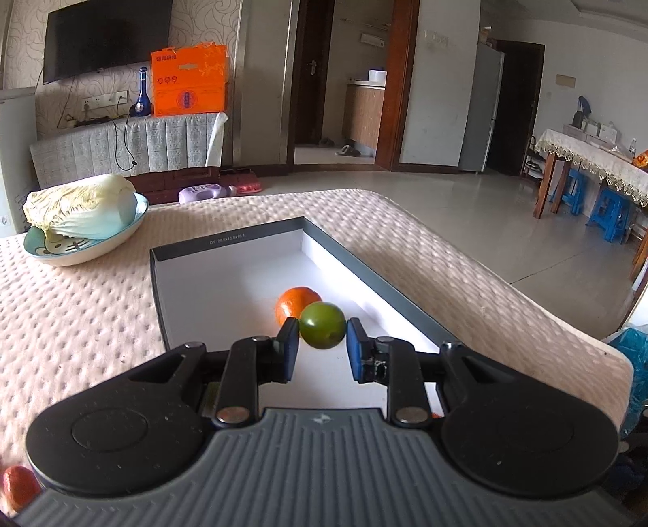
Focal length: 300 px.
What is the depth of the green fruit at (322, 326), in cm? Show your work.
Real size ≈ 2.4 cm
Edges: (322, 301), (322, 349)
Apparent size = 349 − 301 = 48 px
Distance from the camera = focal length × real size / apparent size = 300 × 2.4 / 48 = 15.0 cm
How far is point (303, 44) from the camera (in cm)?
278.3
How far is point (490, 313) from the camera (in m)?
0.28
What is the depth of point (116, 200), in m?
0.31
